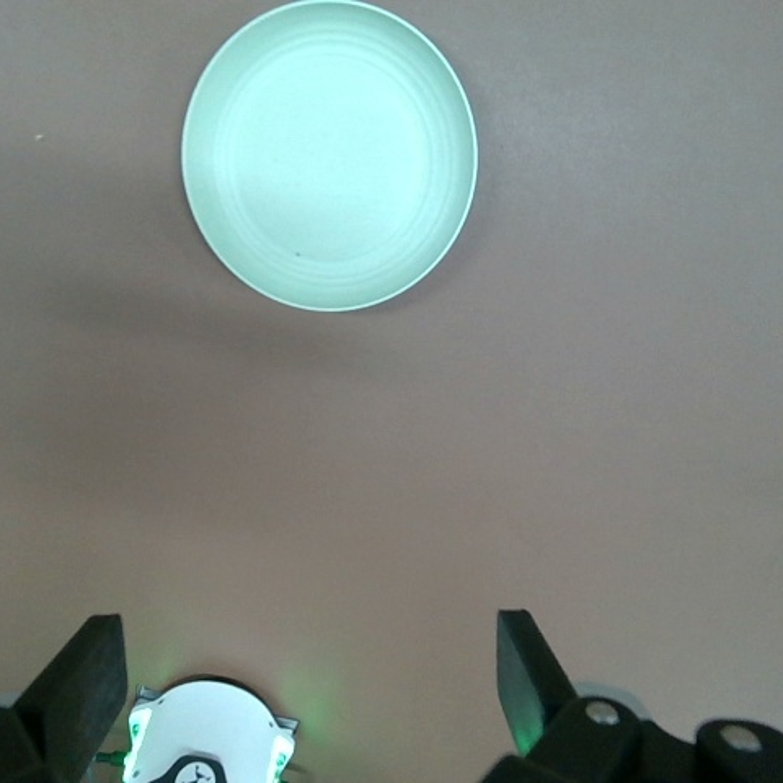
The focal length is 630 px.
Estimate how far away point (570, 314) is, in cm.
53.7
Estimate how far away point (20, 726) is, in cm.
10.5
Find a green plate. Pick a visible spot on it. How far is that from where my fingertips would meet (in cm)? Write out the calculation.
Where the fingertips would meet: at (311, 623), depth ≈ 16.4 cm
Green plate: at (328, 157), depth ≈ 49.7 cm
Ahead = object depth - fingertip depth = 49.7 - 16.4 = 33.3 cm
Right of the fingertips ≈ -0.9 cm
Down from the fingertips ≈ -24.6 cm
Total distance = √(ahead² + right² + down²) = √(33.3² + (-0.9)² + (-24.6)²) = 41.4 cm
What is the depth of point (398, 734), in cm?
70.9
